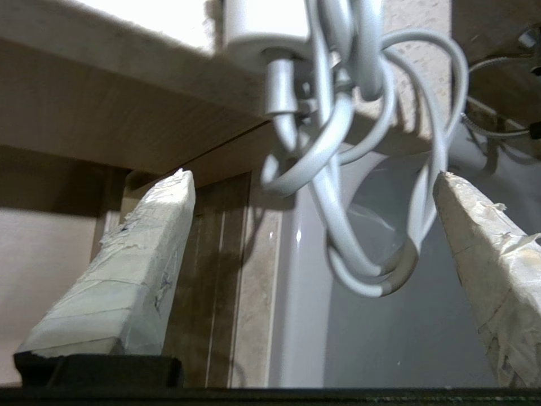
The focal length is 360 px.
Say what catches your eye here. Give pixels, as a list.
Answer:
- plug (262, 22)

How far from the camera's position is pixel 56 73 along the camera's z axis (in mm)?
170

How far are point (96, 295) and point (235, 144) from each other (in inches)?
8.47

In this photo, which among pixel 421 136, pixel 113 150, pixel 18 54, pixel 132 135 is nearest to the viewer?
pixel 18 54

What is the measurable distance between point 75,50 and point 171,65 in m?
0.035

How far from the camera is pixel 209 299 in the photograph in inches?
18.13

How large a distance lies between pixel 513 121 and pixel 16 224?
3.171 ft

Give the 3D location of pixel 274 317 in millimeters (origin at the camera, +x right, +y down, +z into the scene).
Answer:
(6, 127, 406)

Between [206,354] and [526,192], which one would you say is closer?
[206,354]

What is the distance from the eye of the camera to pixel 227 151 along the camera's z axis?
302mm

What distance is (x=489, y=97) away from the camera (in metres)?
0.659

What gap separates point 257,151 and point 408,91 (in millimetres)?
141

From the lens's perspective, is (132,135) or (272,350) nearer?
(132,135)

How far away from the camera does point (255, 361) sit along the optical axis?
1.299 ft

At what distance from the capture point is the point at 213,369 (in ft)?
1.388

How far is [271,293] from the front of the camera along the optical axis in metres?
0.410

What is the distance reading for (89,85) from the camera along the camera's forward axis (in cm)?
18.2

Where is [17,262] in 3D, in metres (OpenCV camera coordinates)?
(-0.405, 0.096, 0.598)
